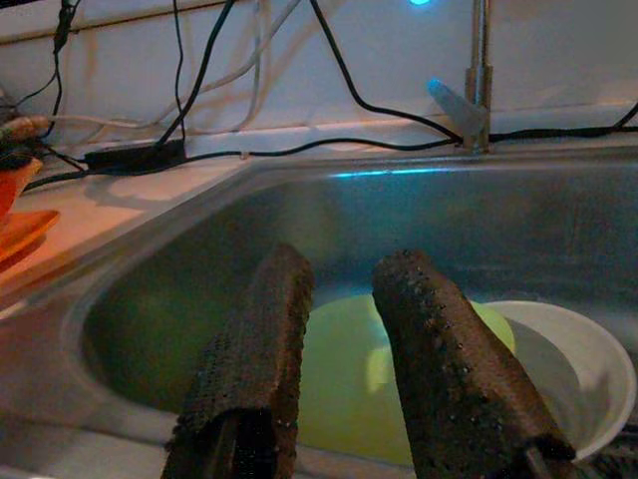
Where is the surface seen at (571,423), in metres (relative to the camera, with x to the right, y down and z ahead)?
(0.165, 0.122, 0.257)

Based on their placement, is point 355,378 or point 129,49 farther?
point 129,49

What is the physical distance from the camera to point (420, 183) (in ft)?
1.42

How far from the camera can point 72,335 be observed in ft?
0.65

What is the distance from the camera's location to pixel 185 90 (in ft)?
1.79

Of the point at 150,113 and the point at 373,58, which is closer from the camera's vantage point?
the point at 373,58

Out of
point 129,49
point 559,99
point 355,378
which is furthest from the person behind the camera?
point 129,49

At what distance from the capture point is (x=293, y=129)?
0.54m

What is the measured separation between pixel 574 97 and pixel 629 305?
0.757 ft

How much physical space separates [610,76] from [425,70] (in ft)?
0.64

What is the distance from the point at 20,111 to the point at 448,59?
2.190ft

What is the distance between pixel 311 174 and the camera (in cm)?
45.4

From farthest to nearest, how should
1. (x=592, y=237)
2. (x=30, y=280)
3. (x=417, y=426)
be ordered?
(x=592, y=237)
(x=30, y=280)
(x=417, y=426)

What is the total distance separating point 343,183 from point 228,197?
0.421 ft

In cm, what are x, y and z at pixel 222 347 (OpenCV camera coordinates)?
(-1.6, 1.8, 6.6)

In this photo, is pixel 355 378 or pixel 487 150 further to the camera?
pixel 487 150

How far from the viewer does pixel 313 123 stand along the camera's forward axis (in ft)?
1.75

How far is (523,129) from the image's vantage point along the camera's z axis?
46.4 cm

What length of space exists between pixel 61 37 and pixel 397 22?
16.75 inches

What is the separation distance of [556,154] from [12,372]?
0.46 m

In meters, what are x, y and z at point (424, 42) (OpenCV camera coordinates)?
(0.118, -0.216, 0.442)

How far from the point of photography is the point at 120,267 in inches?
10.46

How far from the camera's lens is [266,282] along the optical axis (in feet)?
0.27
